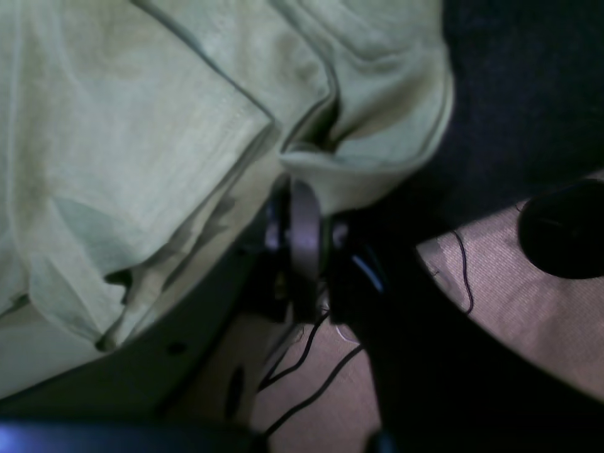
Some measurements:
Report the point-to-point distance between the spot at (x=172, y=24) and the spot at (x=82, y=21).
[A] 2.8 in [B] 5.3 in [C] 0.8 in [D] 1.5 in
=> D
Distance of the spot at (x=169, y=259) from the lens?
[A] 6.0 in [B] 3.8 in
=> A
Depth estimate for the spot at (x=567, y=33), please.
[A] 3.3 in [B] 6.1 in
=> A
